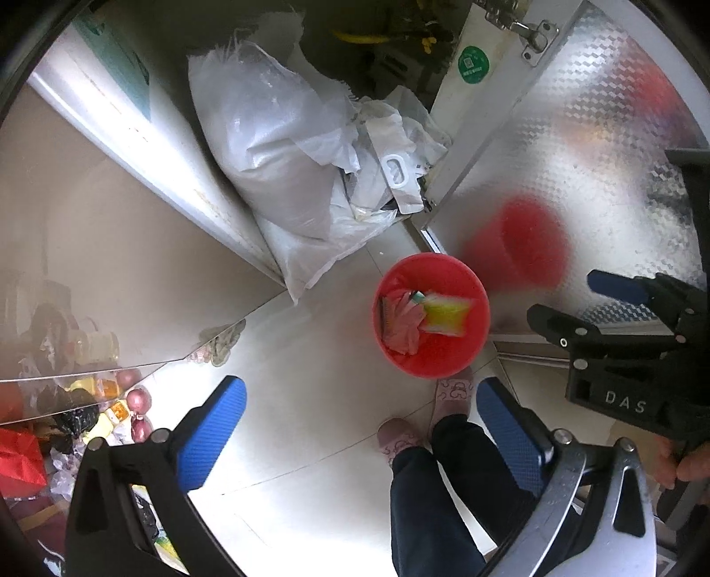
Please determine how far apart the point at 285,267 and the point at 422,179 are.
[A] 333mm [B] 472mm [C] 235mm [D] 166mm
A
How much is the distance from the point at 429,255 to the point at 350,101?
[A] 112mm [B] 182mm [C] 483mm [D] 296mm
D
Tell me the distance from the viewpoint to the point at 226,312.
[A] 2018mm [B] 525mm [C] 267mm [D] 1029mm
B
